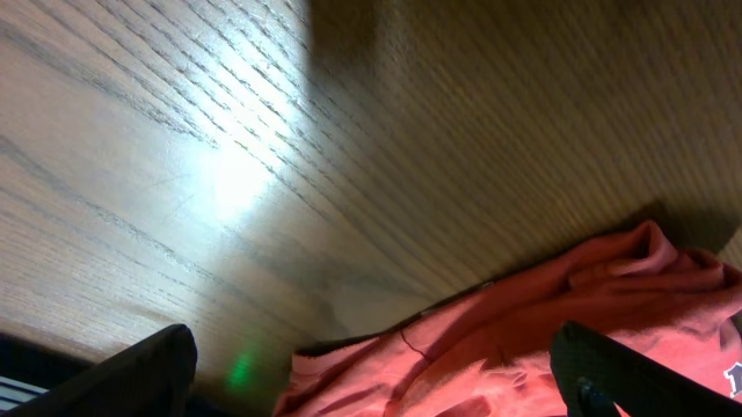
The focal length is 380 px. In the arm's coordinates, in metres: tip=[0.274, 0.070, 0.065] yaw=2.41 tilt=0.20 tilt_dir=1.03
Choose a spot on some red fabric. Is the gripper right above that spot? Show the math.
Red fabric: at (653, 293)
Where the gripper would land: (365, 174)
Gap right in the image ≈ 0.131 m
Gap up in the image ≈ -0.047 m
Image right, in the arm's axes = (cos(yaw), sin(yaw)) = (cos(2.41), sin(2.41)) = (-0.744, 0.668)
Image up, in the arm's axes = (-sin(yaw), cos(yaw)) = (-0.668, -0.744)
Move = gap right × image right + gap up × image up = 0.131 × (-0.744, 0.668) + (-0.047) × (-0.668, -0.744) = (-0.066, 0.122) m
Target = tip + move = (0.274, 0.070) + (-0.066, 0.122) = (0.208, 0.192) m
Length of the move = √((-0.066)² + 0.122²) = 0.139 m
Lined up (within 0.02 m)? 0.139 ≥ 0.02, so no
